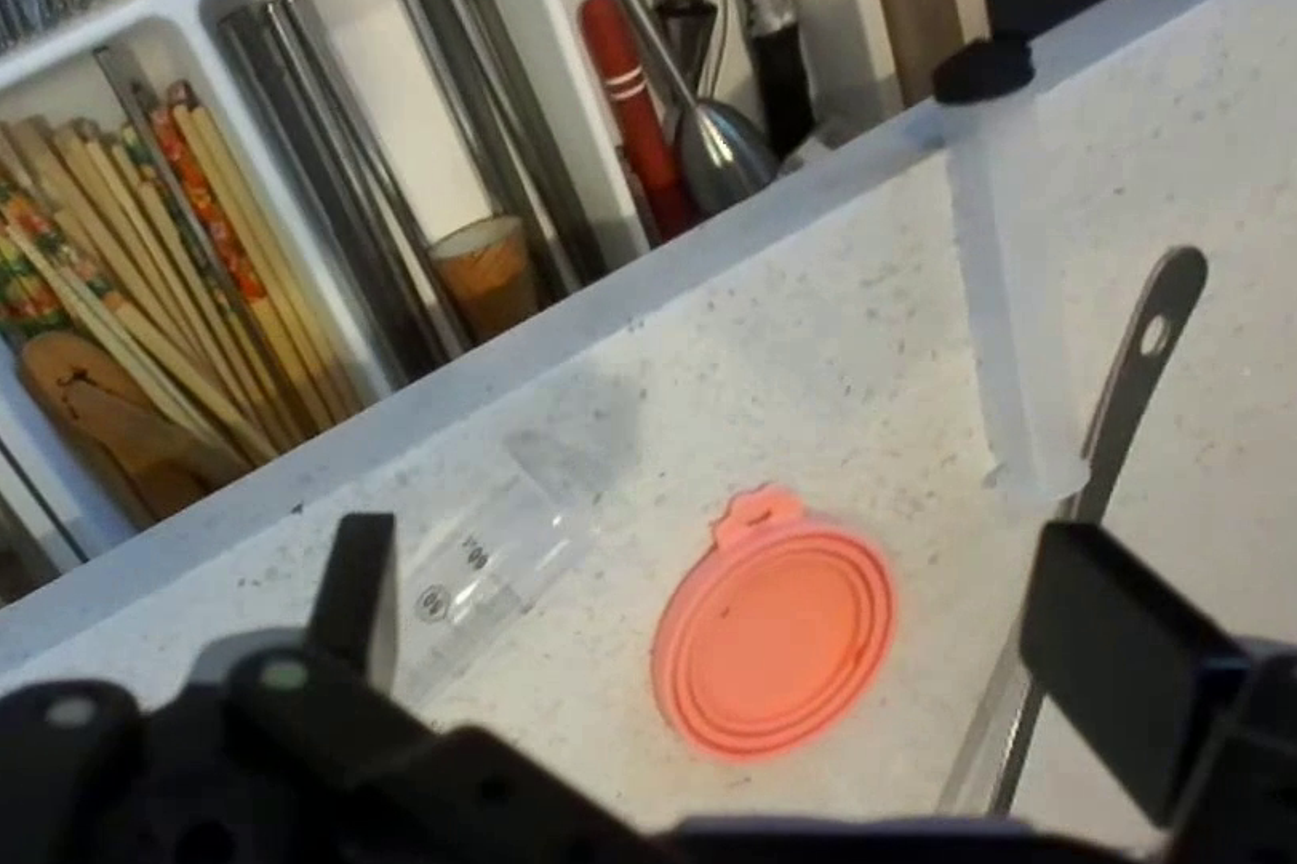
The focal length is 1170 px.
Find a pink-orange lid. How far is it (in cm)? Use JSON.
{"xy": [774, 636], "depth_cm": 40.3}
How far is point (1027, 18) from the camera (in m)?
0.466
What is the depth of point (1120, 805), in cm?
51.5
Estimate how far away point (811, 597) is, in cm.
40.2
